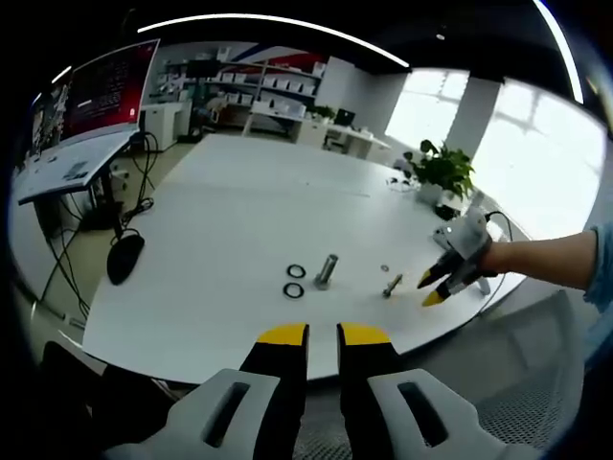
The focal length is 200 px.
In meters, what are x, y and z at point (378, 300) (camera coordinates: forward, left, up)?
(0.365, -0.115, -0.129)

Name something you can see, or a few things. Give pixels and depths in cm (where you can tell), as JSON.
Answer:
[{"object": "small stud", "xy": [393, 285], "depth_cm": 37.8}, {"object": "large screen", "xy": [115, 91]}, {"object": "potted plant", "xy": [442, 168], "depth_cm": 88.7}, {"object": "larger stud", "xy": [327, 271], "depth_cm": 33.9}]

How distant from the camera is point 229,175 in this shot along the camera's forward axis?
0.60 meters

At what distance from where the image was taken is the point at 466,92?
2.03 m

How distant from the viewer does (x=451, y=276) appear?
1.016 feet

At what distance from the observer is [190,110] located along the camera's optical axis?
2891 mm

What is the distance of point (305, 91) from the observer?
471.2cm

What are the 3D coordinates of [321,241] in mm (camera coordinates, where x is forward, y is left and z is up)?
(465, -5, -18)

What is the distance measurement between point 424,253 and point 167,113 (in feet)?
12.93

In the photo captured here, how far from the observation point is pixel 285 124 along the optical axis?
16.646 ft

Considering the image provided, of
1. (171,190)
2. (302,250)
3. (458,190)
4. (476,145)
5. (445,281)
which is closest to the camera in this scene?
(445,281)

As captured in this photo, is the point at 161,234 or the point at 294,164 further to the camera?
the point at 294,164

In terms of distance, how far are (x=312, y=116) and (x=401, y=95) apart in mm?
2355

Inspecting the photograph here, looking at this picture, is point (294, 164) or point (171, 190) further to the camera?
point (294, 164)

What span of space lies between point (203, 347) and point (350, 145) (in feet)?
13.57

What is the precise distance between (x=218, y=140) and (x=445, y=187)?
119.7 cm

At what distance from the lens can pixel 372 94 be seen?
490.1cm

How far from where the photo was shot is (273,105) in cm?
478.6
